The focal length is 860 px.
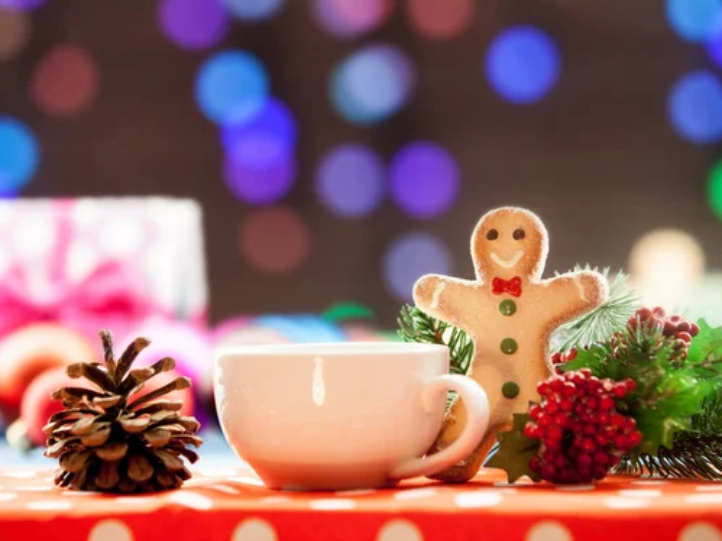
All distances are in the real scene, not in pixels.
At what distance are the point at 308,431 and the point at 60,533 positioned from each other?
118 millimetres

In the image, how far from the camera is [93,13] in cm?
159

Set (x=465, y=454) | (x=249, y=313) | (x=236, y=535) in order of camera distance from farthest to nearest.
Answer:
(x=249, y=313)
(x=465, y=454)
(x=236, y=535)

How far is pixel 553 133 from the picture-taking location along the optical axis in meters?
1.56

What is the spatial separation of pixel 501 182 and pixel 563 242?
0.50 ft

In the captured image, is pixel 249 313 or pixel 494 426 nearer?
pixel 494 426

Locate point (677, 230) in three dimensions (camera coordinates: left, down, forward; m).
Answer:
(-0.55, -0.07, 1.52)

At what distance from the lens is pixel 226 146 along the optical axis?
1575 mm

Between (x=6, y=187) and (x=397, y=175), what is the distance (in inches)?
28.1

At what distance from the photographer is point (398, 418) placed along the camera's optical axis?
422mm

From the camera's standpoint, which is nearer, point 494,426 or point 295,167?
point 494,426

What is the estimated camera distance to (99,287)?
1.44m

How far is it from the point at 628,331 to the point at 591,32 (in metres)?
1.21

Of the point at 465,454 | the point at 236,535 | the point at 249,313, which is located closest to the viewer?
the point at 236,535

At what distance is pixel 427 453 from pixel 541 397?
0.07 meters

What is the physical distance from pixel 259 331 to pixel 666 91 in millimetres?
840

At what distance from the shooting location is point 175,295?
146cm

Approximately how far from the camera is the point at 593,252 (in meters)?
1.53

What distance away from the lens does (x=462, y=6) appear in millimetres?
1578

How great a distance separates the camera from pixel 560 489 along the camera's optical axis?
0.42 metres

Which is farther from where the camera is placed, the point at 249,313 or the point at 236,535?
the point at 249,313

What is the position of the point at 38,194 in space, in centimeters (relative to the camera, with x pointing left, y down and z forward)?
(59, -14, 155)

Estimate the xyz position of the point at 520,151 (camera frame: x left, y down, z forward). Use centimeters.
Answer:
(-29, -22, 156)
